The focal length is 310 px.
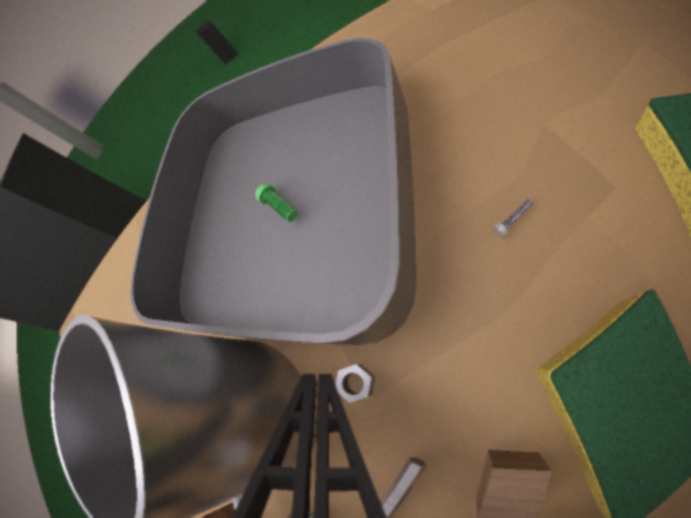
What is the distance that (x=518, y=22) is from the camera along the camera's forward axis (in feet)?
0.55

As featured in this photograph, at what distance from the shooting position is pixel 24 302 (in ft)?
2.56

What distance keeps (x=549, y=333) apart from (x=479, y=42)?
198 millimetres

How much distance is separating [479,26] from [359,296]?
0.724 ft

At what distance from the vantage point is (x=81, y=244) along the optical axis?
0.83 m

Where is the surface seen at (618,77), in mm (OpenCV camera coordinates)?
(186, -123, 128)

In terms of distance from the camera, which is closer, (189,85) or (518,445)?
(518,445)

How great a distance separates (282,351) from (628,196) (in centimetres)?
20.7

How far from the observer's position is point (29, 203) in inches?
23.28

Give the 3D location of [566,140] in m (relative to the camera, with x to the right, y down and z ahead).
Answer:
(0.123, -0.066, 0.135)

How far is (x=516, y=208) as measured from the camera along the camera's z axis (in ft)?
0.45

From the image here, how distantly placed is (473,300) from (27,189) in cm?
117.0

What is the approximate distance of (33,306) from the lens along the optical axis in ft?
2.69

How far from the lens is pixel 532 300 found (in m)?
0.12

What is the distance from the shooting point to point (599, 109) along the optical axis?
13.0 centimetres

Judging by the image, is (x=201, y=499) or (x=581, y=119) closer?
(x=201, y=499)

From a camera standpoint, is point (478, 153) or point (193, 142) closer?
point (478, 153)
